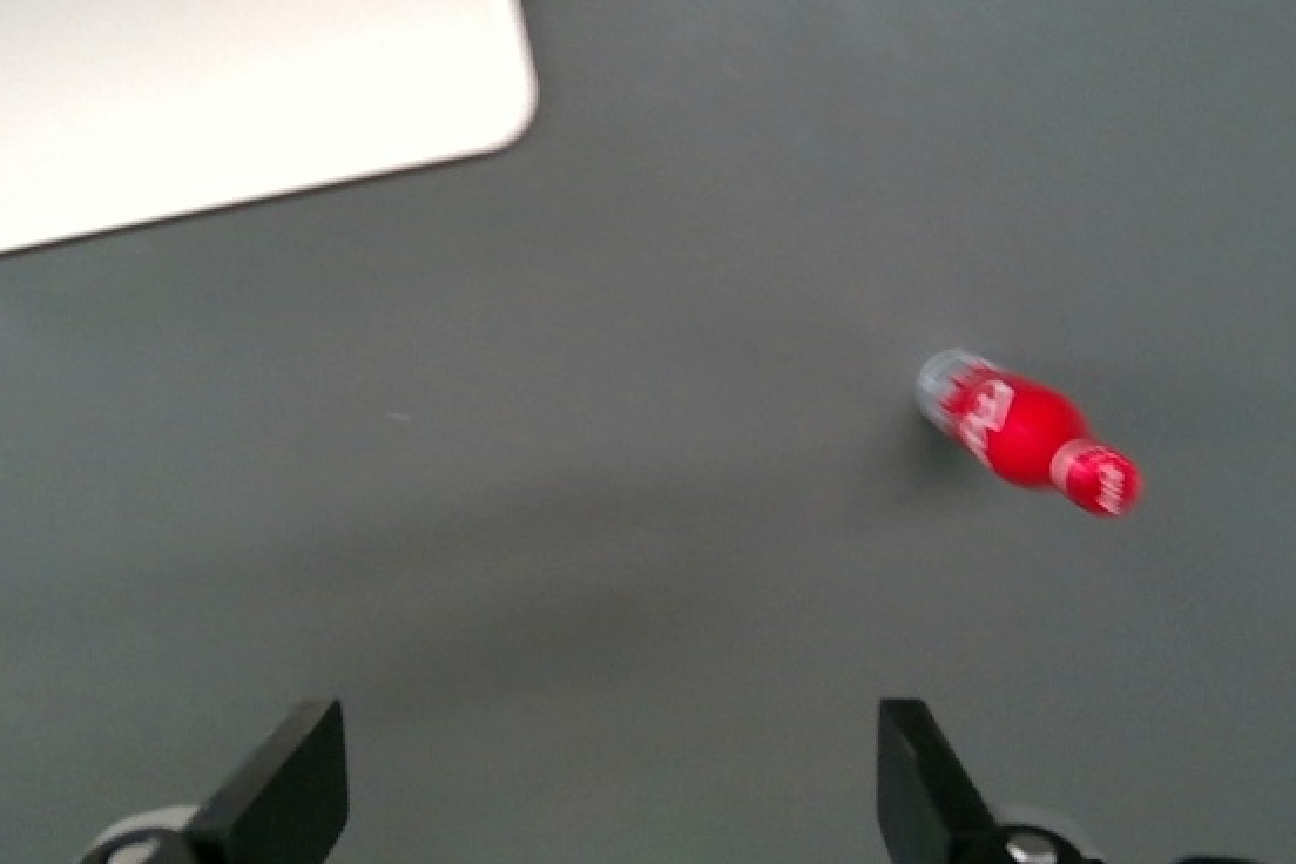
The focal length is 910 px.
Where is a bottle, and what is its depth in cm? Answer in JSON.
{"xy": [1006, 416], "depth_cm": 44.8}
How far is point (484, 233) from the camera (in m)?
0.525
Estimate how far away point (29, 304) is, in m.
0.524
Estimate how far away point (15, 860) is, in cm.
60.2
